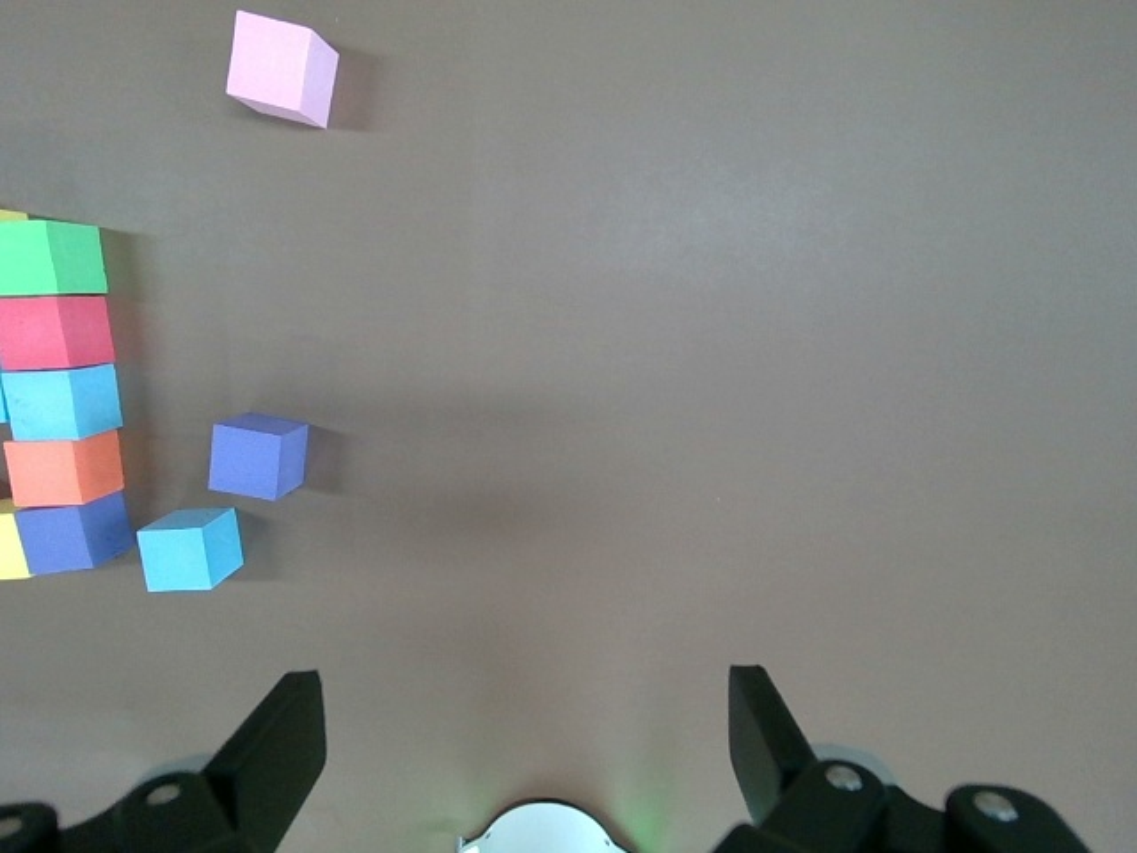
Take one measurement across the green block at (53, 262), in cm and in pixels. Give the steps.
Real span ≈ 5.8 cm
Edge pixels: (53, 223), (53, 294)
Apparent span = 294 - 223 = 71 px
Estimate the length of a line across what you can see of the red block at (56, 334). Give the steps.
Real span ≈ 6.0 cm
Edge pixels: (55, 297), (58, 369)
Apparent span = √((58 - 55)² + (369 - 297)²) = 72 px
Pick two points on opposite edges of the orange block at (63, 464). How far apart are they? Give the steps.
Real span ≈ 5.6 cm
Edge pixels: (61, 441), (67, 503)
Apparent span = √((67 - 61)² + (503 - 441)²) = 62 px
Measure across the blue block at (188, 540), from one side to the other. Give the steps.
Real span ≈ 7.4 cm
Edge pixels: (184, 511), (197, 588)
Apparent span = √((197 - 184)² + (588 - 511)²) = 78 px
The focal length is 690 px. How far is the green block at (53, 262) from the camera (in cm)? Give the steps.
Depth = focal length · real span / apparent span = 690 · 5.8 / 71 = 56.4 cm
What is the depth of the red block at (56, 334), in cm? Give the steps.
Depth = focal length · real span / apparent span = 690 · 6.0 / 72 = 57.5 cm
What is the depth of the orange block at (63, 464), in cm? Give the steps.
Depth = focal length · real span / apparent span = 690 · 5.6 / 62 = 62.3 cm
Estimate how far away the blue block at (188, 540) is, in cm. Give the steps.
Depth = focal length · real span / apparent span = 690 · 7.4 / 78 = 65.5 cm
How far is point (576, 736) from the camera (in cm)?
70.3
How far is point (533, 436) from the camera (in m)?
0.643
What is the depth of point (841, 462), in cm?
63.9
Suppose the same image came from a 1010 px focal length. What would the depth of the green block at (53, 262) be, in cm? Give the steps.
Depth = focal length · real span / apparent span = 1010 · 5.8 / 71 = 82.5 cm
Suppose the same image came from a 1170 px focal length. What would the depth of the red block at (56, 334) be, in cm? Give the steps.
Depth = focal length · real span / apparent span = 1170 · 6.0 / 72 = 97.5 cm
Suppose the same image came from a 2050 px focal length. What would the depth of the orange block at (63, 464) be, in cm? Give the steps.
Depth = focal length · real span / apparent span = 2050 · 5.6 / 62 = 185.2 cm
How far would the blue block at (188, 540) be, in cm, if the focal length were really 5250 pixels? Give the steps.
Depth = focal length · real span / apparent span = 5250 · 7.4 / 78 = 498.1 cm
